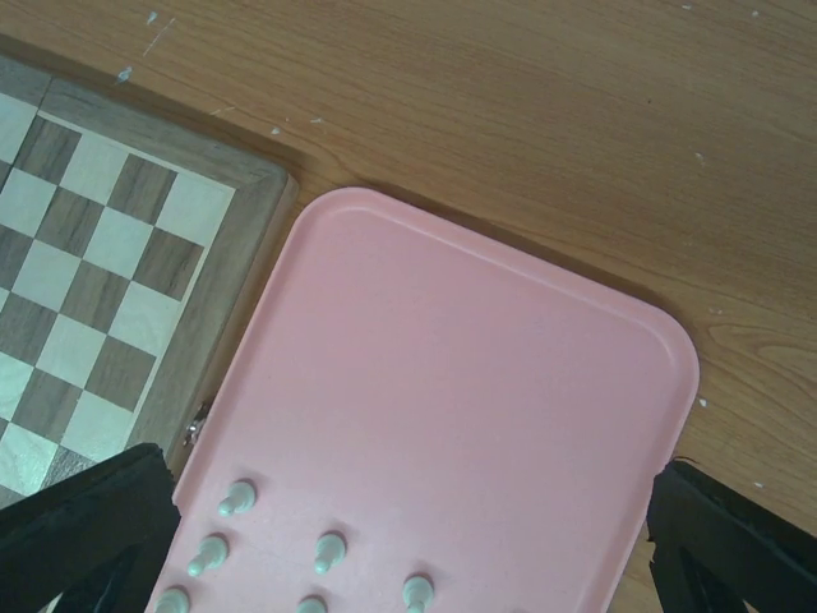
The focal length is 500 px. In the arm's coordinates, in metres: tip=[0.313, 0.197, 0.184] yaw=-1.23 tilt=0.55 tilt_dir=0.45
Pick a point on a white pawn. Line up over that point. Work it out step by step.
White pawn: pixel (213, 549)
Where the gripper would land: (439, 401)
Offset right in the image ~ -0.120 m
Offset up in the image ~ -0.081 m
Image right, in the arm's axes = (cos(yaw), sin(yaw)) = (cos(-1.23), sin(-1.23)) = (0.334, -0.942)
Image up, in the arm's axes = (-sin(yaw), cos(yaw)) = (0.942, 0.334)
Move = offset right * image right + offset up * image up = -0.120 * (0.334, -0.942) + (-0.081) * (0.942, 0.334) = (-0.116, 0.086) m
New position = tip + move = (0.313, 0.197) + (-0.116, 0.086) = (0.197, 0.283) m
Length of the move = sqrt((-0.116)**2 + 0.086**2) = 0.144 m
Lined up already (within 0.02 m)? 0.144 >= 0.02, so no
